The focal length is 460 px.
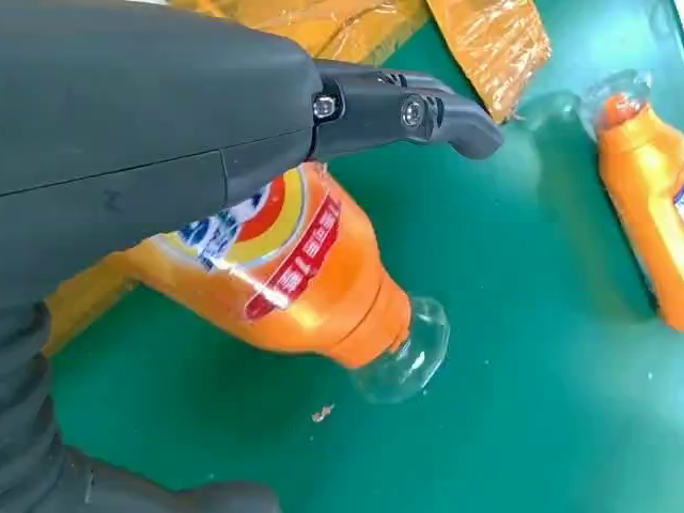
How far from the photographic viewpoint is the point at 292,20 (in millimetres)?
270

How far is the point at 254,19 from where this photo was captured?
0.847ft

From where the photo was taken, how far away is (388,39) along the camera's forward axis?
313mm

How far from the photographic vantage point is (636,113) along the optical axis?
40.1 cm

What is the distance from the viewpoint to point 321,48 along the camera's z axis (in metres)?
0.281

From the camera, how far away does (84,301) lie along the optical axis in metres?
0.209

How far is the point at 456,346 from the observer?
0.335 metres

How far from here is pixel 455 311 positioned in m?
0.336

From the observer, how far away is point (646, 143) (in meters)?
0.402
